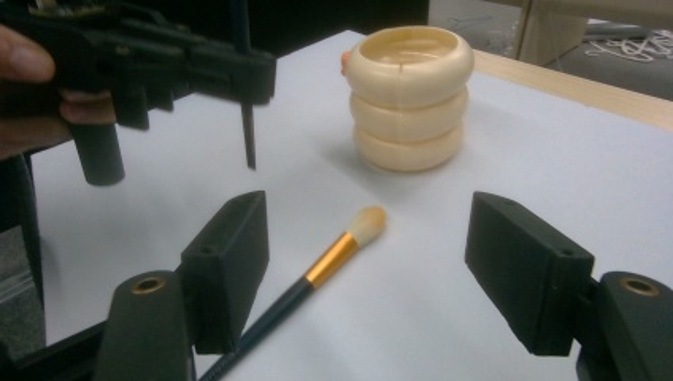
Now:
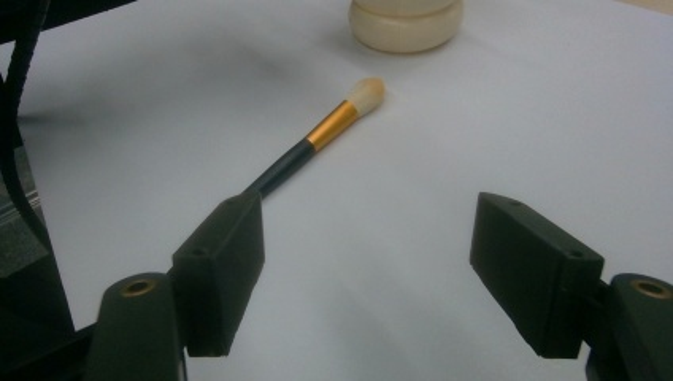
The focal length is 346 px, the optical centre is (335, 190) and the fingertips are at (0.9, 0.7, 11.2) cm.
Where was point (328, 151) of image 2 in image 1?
[327, 288]
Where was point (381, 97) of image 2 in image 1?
[382, 225]
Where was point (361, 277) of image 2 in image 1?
out of view
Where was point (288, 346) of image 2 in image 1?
out of view
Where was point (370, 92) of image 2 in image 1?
[371, 222]
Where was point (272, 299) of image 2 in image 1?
out of view
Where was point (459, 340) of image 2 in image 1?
out of view
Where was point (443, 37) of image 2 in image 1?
[446, 156]
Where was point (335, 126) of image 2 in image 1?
[335, 260]
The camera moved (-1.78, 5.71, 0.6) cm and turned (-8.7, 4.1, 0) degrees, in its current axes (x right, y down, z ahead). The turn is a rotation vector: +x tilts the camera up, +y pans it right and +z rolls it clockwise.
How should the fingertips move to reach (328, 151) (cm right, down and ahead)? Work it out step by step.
Same point in image 1: (327, 288)
Lens distortion: small
With the camera's turn undone = (327, 288) rotated by (8.7, -4.1, 0) degrees = (303, 233)
Parallax in y = 233 - 151 = 82 px
Pixels from centre = 233 - 190 = 43 px
Depth = (focal length * move down - pixels from centre * move ahead) / parallax = (346 * 5.71 - 43 * 0.6) / 82 = (1975.66 - 25.8) / 82 = 1949.86 / 82 = 23.8 cm
Right of the camera = (x - centre x) * depth / focal length = (328 - 335) * 23.8 / 346 = -0.5 cm
Down from the camera = (y - centre y) * depth / focal length = (151 - 190) * 23.8 / 346 = -2.7 cm
From the fingertips = (right, down, depth) - fingertips = (-0.5, -2.7, 23.8) - (0.9, 0.7, 11.2) = (-1.4, -3.4, 12.6) cm
Would the fingertips close on that exact spot? no
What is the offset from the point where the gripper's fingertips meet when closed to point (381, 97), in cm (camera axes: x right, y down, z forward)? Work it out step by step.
Same point in image 1: (382, 225)
Lens distortion: small
With the camera's turn undone = (382, 225) rotated by (8.7, -4.1, 0) degrees = (357, 172)
Parallax in y = 172 - 97 = 75 px
Pixels from centre = 172 - 190 = -18 px
Depth = (focal length * move down - pixels from centre * move ahead) / parallax = (346 * 5.71 - (-18) * 0.6) / 75 = (1975.66 - (-10.8)) / 75 = 1986.46 / 75 = 26.5 cm
Right of the camera = (x - centre x) * depth / focal length = (381 - 335) * 26.5 / 346 = 3.5 cm
Down from the camera = (y - centre y) * depth / focal length = (97 - 190) * 26.5 / 346 = -7.1 cm
From the fingertips = (right, down, depth) - fingertips = (3.5, -7.1, 26.5) - (0.9, 0.7, 11.2) = (2.6, -7.8, 15.3) cm
Would the fingertips close on that exact spot? no
